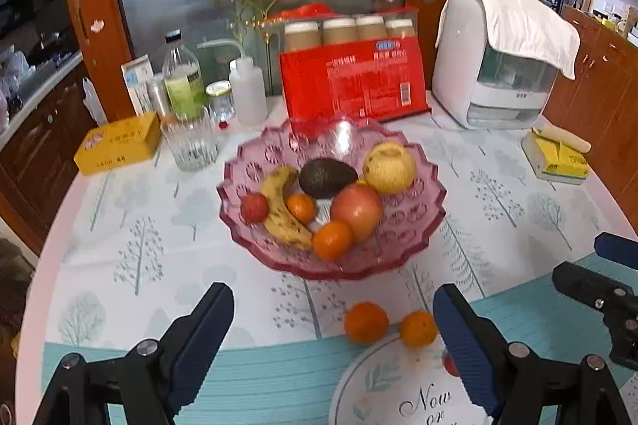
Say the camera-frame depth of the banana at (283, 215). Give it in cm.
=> About 34.1cm from the camera.
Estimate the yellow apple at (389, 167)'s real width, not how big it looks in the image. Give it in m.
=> 0.067m wide.
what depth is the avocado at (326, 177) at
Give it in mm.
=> Maybe 387mm.
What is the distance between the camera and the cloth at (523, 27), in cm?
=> It's roughly 36.8cm from the lens.
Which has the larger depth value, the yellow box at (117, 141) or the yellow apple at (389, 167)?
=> The yellow box sits farther back.
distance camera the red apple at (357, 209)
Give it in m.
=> 0.337m, roughly.
